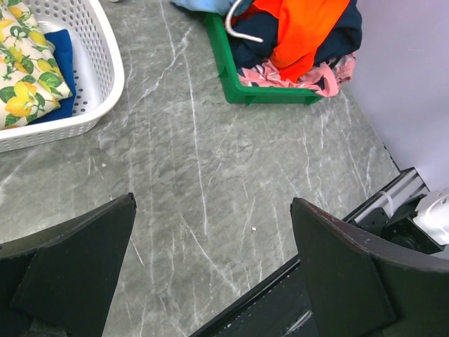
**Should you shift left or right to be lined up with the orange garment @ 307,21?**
Right

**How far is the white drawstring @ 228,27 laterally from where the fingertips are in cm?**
Right: 0.9 cm

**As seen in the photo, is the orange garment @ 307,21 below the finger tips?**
No

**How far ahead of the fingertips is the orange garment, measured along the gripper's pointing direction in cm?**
Approximately 35.7 cm

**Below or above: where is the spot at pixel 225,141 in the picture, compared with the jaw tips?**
Above

